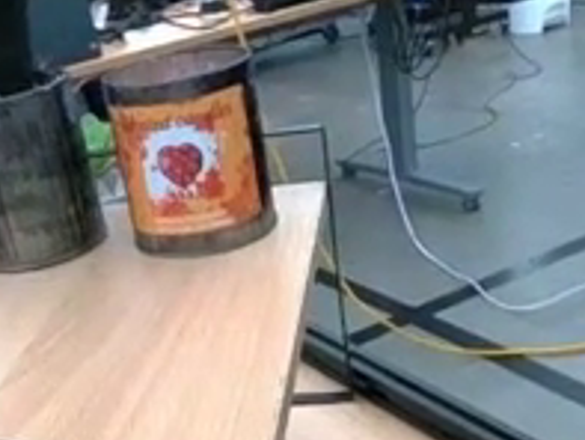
is the spot at pixel (381, 328) closer than 180 cm to the camera
(A) No (B) Yes
A
Please give distance of the spot at pixel (494, 72) from the spot at pixel (345, 165).
(A) 84 cm (B) 44 cm (C) 298 cm (D) 158 cm
D
farther from camera: the spot at pixel (236, 206) or the spot at pixel (568, 81)?
(A) the spot at pixel (568, 81) (B) the spot at pixel (236, 206)
A
